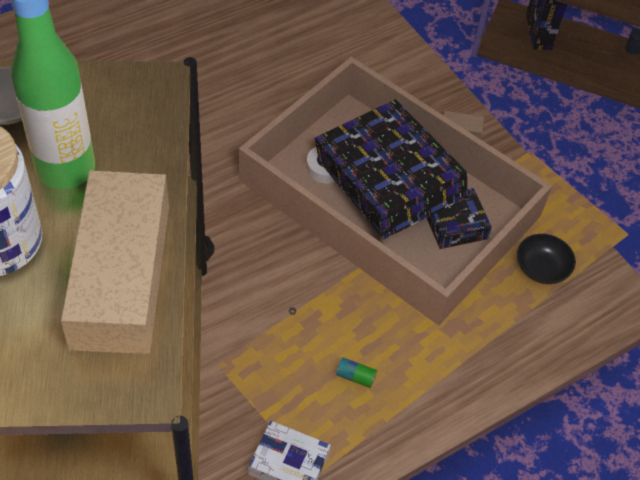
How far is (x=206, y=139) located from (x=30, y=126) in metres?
0.672

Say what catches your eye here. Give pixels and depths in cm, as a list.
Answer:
- bowl (546, 258): 155.2 cm

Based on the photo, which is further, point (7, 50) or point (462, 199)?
point (7, 50)

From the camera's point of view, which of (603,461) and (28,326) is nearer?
(28,326)

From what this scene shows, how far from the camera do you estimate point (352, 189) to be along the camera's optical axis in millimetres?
1519

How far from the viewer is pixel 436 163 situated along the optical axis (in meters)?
1.504

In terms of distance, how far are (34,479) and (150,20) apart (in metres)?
0.940

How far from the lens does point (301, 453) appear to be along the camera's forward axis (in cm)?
132.7

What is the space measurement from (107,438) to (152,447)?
0.049 meters

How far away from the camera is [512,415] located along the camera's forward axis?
4.660 ft

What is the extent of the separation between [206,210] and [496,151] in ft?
1.442

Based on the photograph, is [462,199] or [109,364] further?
[462,199]

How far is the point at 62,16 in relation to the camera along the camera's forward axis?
1789mm

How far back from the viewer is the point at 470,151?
1.602 m

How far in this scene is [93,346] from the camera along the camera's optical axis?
94.4 cm

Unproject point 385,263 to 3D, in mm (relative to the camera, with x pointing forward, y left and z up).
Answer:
(1471, -91, -33)

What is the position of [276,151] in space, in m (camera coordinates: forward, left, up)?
(1.630, 0.067, 0.136)

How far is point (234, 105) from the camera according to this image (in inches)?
66.76
